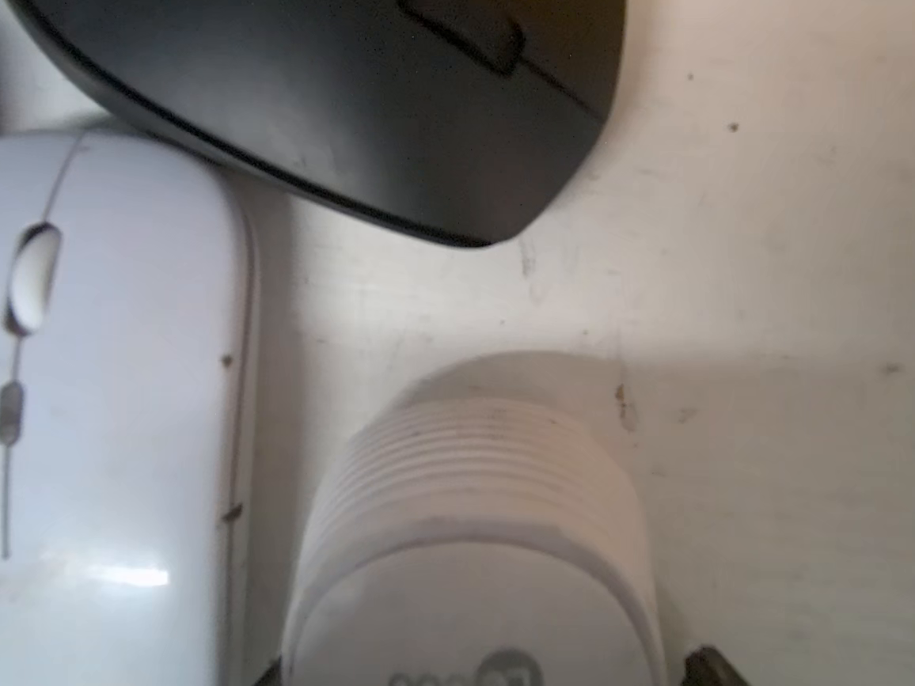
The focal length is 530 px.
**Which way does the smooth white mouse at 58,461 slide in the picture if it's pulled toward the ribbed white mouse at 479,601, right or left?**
right

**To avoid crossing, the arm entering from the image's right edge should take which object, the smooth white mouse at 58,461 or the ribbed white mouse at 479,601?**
the ribbed white mouse

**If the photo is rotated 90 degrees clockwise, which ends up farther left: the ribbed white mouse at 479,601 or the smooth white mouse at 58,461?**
the ribbed white mouse

